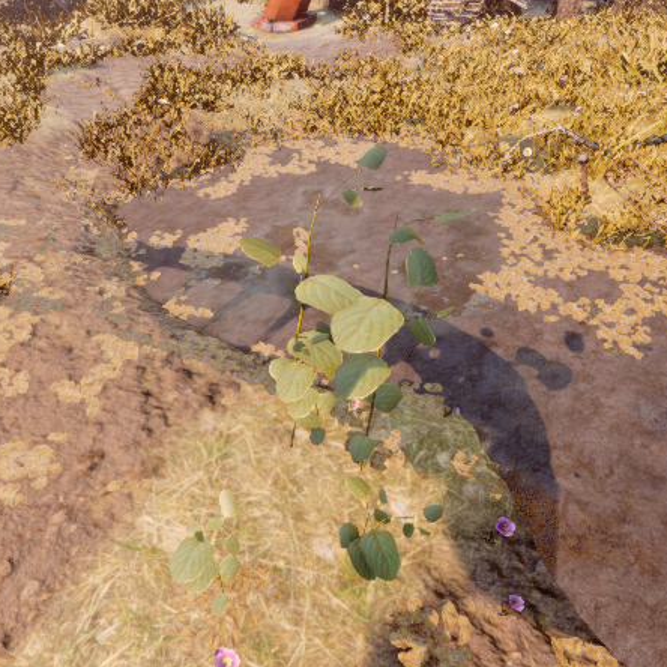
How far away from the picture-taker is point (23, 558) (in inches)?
157

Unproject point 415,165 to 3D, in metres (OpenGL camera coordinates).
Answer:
(1.80, 3.71, -11.49)

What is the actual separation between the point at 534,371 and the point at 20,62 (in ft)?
54.3

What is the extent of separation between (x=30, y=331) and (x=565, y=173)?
33.3 feet

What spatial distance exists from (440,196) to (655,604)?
8046mm

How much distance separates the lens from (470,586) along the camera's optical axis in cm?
427

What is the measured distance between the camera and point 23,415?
5.24 metres

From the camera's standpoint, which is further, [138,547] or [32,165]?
[32,165]

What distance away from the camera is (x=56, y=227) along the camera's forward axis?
8.56m

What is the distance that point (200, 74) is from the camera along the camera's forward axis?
1423cm

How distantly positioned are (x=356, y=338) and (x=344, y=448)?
2493 millimetres

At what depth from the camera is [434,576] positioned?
432 cm

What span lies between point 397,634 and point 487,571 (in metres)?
1.10

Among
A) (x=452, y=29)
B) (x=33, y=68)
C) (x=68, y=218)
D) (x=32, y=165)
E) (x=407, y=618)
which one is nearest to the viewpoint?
(x=407, y=618)

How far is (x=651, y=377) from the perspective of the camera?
6.48m

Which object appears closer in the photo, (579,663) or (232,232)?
(579,663)

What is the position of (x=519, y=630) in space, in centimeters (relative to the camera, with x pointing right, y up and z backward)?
(160, -258, -402)

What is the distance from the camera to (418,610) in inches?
158

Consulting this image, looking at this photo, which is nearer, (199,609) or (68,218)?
(199,609)

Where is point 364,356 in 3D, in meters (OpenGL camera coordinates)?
(0.24, -0.21, -3.94)

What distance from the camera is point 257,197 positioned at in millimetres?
10372

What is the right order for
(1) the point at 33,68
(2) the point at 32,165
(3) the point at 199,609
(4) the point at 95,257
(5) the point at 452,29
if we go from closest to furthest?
(3) the point at 199,609, (4) the point at 95,257, (2) the point at 32,165, (1) the point at 33,68, (5) the point at 452,29

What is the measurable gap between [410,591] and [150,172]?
10.3m
